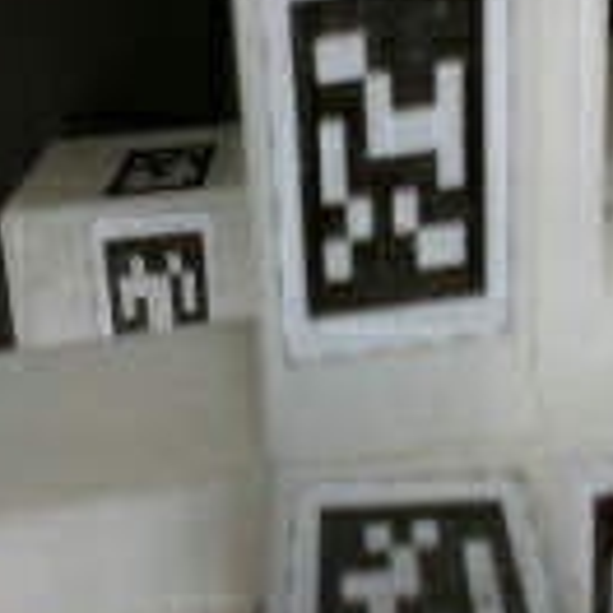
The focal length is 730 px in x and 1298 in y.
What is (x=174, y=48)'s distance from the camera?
17.6cm

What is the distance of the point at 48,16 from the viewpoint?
17.6 centimetres

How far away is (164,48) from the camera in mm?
176

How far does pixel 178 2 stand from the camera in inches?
6.89

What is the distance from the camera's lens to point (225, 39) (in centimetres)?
17.5
